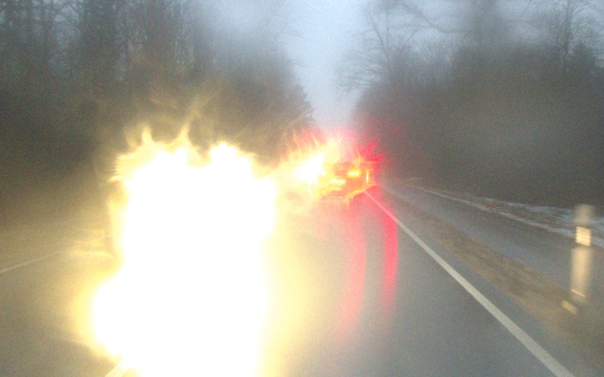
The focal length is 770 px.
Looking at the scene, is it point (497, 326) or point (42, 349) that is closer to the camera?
point (42, 349)

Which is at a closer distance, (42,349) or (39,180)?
(42,349)

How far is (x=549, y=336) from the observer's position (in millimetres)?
6972

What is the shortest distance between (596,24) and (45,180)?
1993 cm

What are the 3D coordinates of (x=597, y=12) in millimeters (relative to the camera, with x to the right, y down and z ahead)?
(10462, -5948, 26402)

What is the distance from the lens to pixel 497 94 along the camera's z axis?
44.4m

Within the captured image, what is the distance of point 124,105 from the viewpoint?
39.8 metres

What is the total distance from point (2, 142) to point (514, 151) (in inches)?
1099

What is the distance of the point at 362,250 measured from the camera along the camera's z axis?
2594 cm

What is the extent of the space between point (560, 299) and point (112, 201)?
90.1 ft

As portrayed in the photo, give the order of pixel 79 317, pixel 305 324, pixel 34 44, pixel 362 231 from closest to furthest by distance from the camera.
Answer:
pixel 305 324 < pixel 79 317 < pixel 362 231 < pixel 34 44

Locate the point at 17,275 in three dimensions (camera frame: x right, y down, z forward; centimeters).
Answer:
(-421, 123, 1173)

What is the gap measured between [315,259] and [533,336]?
19.2 metres

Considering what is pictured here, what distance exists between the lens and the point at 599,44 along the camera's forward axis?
25.2 metres

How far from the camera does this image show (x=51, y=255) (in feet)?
45.1

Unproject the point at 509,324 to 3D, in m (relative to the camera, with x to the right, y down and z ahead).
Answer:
(2.06, 1.29, 7.54)

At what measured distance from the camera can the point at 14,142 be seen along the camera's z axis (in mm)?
25453

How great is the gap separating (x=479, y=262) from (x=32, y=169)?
60.0ft

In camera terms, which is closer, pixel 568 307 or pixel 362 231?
pixel 568 307

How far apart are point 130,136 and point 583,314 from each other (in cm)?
4244

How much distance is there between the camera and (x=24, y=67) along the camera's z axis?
40.8 metres

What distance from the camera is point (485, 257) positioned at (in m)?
12.6

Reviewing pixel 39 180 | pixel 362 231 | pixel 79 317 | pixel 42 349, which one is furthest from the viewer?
pixel 39 180
